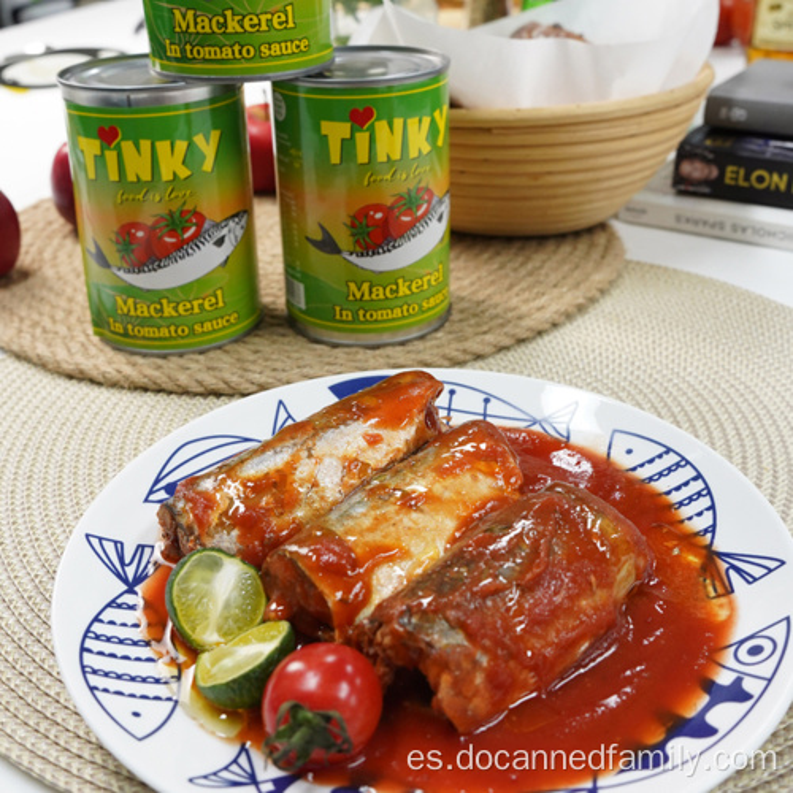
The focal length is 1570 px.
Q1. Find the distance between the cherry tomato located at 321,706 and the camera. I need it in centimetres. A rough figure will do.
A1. Around 45 centimetres

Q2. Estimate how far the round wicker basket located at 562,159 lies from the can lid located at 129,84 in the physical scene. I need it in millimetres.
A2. Around 209 millimetres

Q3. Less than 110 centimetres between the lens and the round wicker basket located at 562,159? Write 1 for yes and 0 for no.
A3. 1

